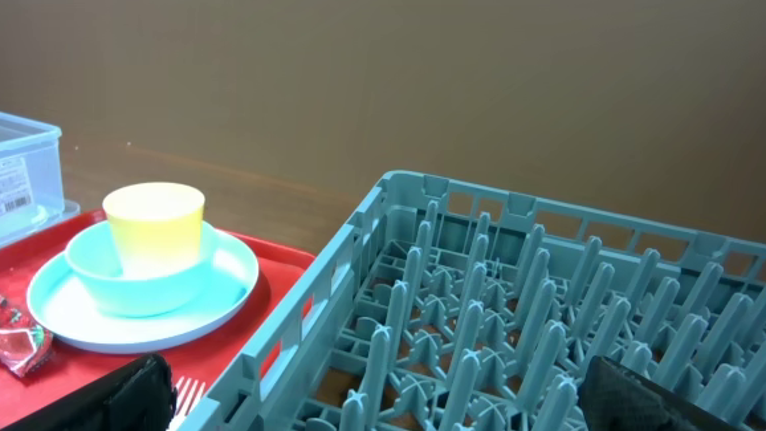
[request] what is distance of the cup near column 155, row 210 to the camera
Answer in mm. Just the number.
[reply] 365
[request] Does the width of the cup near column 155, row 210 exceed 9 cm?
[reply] No
